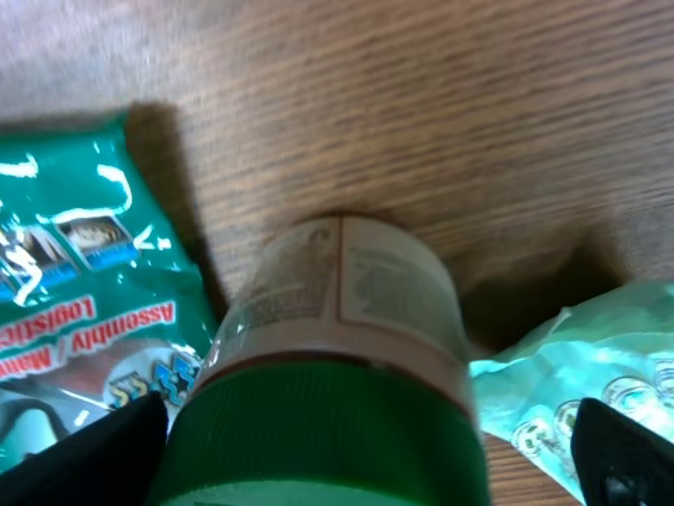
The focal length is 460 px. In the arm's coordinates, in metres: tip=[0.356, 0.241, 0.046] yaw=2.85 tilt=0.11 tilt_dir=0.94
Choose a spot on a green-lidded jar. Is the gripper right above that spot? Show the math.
Green-lidded jar: at (325, 420)
Where the gripper would land: (376, 266)
Gap right in the image ≈ -0.005 m
Gap up in the image ≈ 0.020 m (measured parallel to the ground, though from here the point appears below the landing spot)
Image right, in the arm's axes = (cos(yaw), sin(yaw)) = (cos(2.85), sin(2.85)) = (-0.958, 0.287)
Image up, in the arm's axes = (-sin(yaw), cos(yaw)) = (-0.287, -0.958)
Move = gap right · image right + gap up · image up = -0.005 · (-0.958, 0.287) + 0.020 · (-0.287, -0.958) = (-0.001, -0.021) m
Target = tip + move = (0.356, 0.241) + (-0.001, -0.021) = (0.355, 0.220) m
Distance to move = √((-0.001)² + (-0.021)²) = 0.021 m
Lined up (within 0.02 m)? 0.021 ≥ 0.02, so no
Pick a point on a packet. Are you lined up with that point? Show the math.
Packet: at (69, 322)
Where the gripper would land: (376, 266)
Gap right in the image ≈ -0.091 m
Gap up in the image ≈ -0.010 m
Image right, in the arm's axes = (cos(yaw), sin(yaw)) = (cos(2.85), sin(2.85)) = (-0.958, 0.287)
Image up, in the arm's axes = (-sin(yaw), cos(yaw)) = (-0.287, -0.958)
Move = gap right · image right + gap up · image up = -0.091 · (-0.958, 0.287) + (-0.010) · (-0.287, -0.958) = (0.090, -0.017) m
Target = tip + move = (0.356, 0.241) + (0.090, -0.017) = (0.446, 0.224) m
Distance to move = √(0.090² + (-0.017)²) = 0.092 m
Lined up (within 0.02 m)? 0.092 ≥ 0.02, so no
